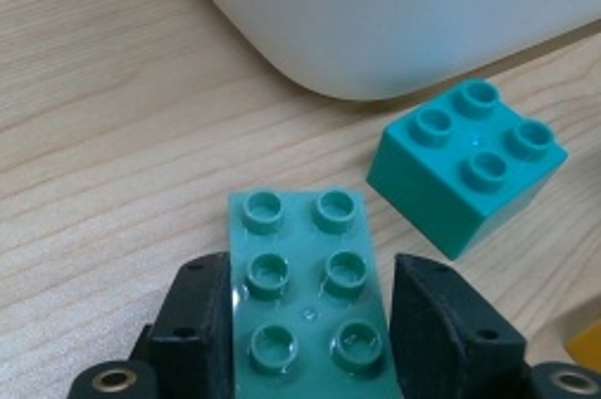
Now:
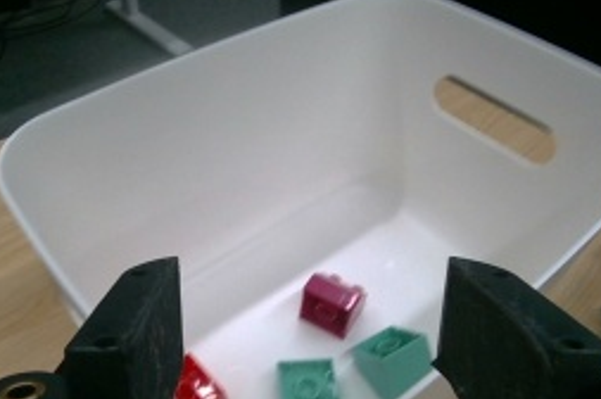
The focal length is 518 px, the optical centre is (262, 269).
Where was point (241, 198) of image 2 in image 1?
out of view
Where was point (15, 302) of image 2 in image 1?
out of view
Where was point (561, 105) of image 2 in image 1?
out of view
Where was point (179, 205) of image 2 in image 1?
out of view
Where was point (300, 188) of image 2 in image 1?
out of view
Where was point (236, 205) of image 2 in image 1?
out of view
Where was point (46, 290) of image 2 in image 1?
out of view
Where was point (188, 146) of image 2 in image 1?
out of view
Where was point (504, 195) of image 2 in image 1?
out of view
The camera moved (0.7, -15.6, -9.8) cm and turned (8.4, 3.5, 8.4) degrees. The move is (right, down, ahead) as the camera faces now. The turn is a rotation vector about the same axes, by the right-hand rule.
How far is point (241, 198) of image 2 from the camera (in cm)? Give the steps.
Match in image 1: out of view, so can't triangulate
Estimated depth ≈ 33.4 cm
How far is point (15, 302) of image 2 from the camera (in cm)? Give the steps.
Match in image 1: out of view, so can't triangulate
Estimated depth ≈ 33.3 cm
